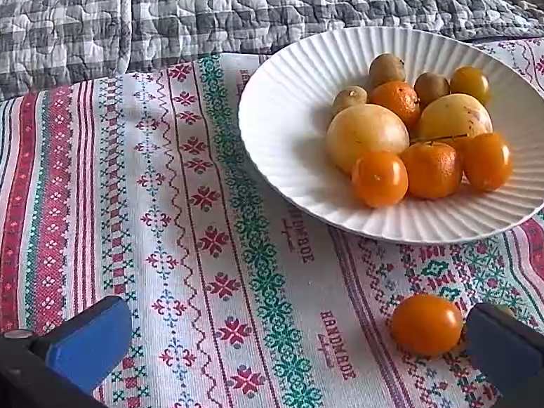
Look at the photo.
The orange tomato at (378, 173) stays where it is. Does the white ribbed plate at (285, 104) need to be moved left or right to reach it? Right.
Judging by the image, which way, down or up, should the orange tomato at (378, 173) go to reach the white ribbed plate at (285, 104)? Up.
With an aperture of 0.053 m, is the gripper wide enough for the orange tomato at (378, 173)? Yes.
